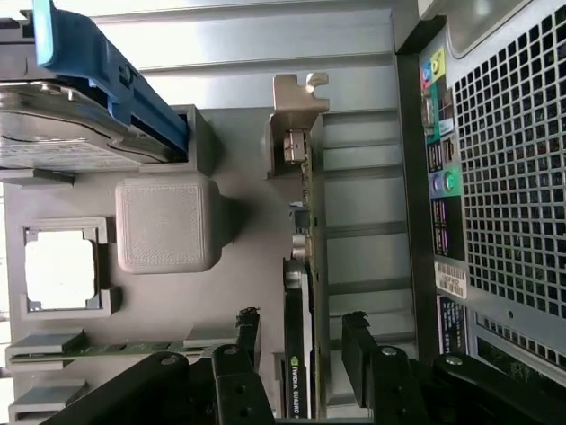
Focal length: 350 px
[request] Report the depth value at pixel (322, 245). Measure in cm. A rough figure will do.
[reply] Around 24 cm
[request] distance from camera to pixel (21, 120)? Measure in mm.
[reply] Around 110 mm
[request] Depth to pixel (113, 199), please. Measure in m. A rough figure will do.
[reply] Around 0.24 m
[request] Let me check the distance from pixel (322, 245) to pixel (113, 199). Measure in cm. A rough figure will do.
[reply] Around 15 cm
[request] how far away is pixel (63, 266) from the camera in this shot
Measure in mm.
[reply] Around 223 mm
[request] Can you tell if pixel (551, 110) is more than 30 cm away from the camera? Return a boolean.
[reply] False
